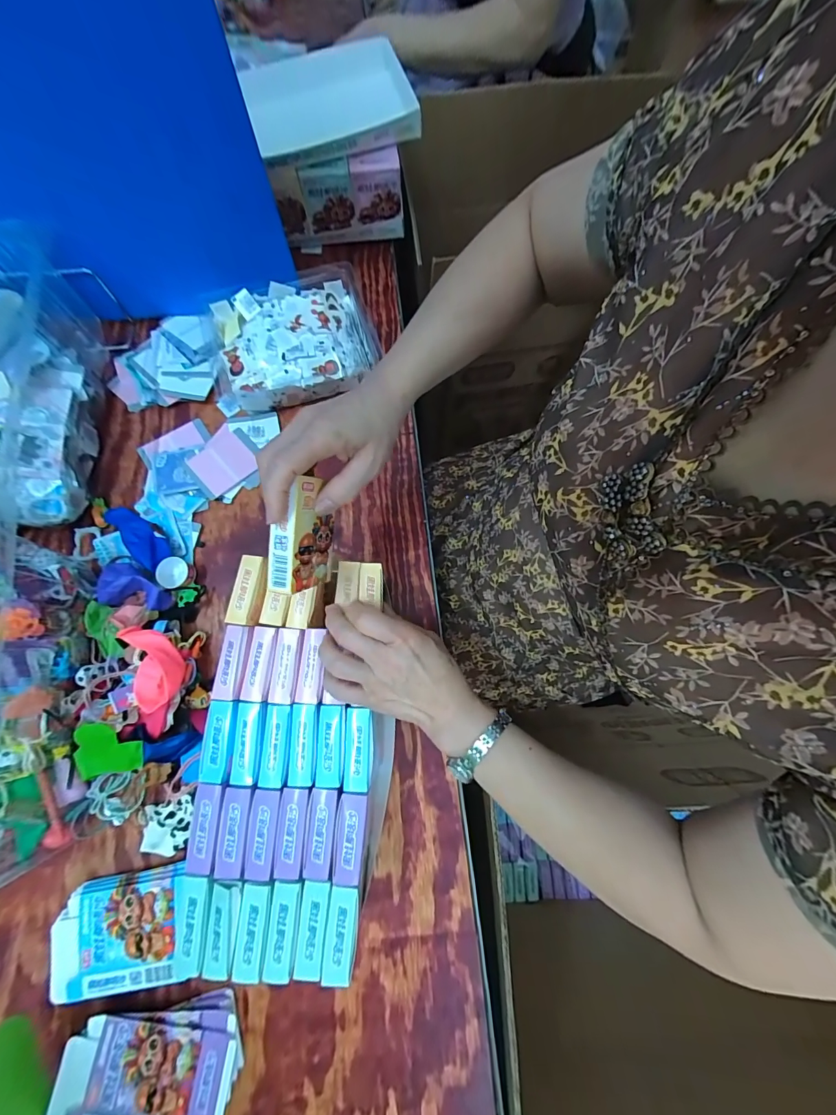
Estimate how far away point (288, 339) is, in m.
0.51
